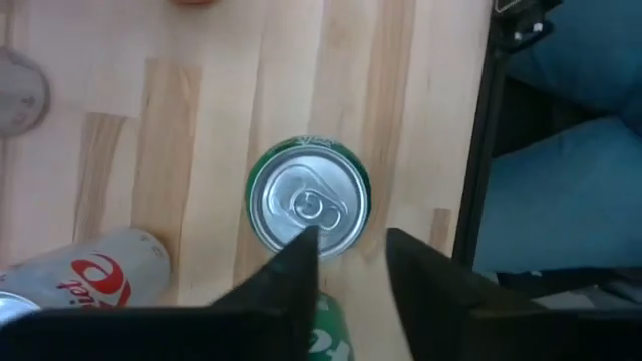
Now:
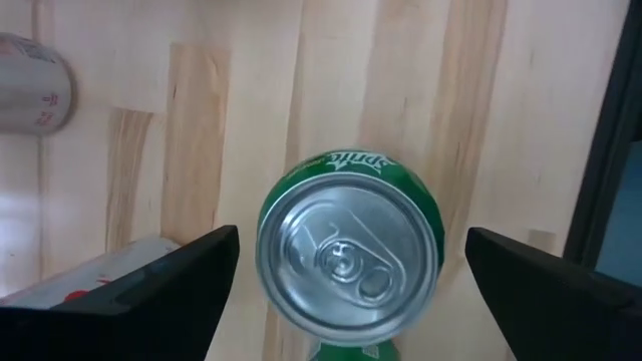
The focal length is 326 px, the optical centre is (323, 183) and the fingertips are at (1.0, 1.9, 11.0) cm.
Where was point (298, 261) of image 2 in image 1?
[278, 205]
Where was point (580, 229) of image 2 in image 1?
[467, 205]
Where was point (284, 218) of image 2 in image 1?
[268, 178]
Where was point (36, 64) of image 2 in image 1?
[17, 70]
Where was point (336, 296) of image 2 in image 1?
[304, 227]
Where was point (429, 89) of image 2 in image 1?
[359, 104]
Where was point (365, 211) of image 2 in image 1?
[323, 171]
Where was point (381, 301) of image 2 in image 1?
[333, 229]
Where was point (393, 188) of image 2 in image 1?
[341, 156]
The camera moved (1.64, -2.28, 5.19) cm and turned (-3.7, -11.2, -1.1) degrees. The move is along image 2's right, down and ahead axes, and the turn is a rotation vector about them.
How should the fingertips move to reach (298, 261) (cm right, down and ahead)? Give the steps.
Same point in image 1: (278, 205)
Lens distortion: small
Corrected for the turn = (278, 205) rotated by (3.7, 11.2, 1.1) degrees = (342, 184)
Parallax in y = 184 - 261 = -77 px
Pixels from centre = 184 - 183 = 1 px
Depth = (focal length * move down - pixels from centre * move ahead) / parallax = (326 * (-2.28) - 1 * 5.19) / (-77) = (-743.28 - 5.19) / (-77) = -748.47 / (-77) = 9.7 cm
Right of the camera = (x - centre x) * depth / focal length = (298 - 323) * 9.7 / 326 = -0.7 cm
Down from the camera = (y - centre y) * depth / focal length = (261 - 183) * 9.7 / 326 = 2.3 cm
Offset = (right, down, depth) - fingertips = (-0.7, 2.3, 9.7) - (1.0, 1.9, 11.0) = (-1.7, 0.4, -1.3) cm
Between the fingers? yes
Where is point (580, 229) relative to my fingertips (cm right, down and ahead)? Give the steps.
Same point in image 1: (467, 205)
Lens distortion: small
Corrected for the turn = (467, 205) rotated by (3.7, 11.2, 1.1) degrees = (551, 189)
Parallax in y = 189 - 229 = -40 px
Pixels from centre = 189 - 183 = 6 px
Depth = (focal length * move down - pixels from centre * move ahead) / parallax = (326 * (-2.28) - 6 * 5.19) / (-40) = (-743.28 - 31.14) / (-40) = -774.42 / (-40) = 19.4 cm
Right of the camera ~ 15.5 cm
Down from the camera ~ 2.8 cm
Offset = (right, down, depth) - fingertips = (15.5, 2.8, 19.4) - (1.0, 1.9, 11.0) = (14.5, 0.9, 8.4) cm
Between the fingers? no
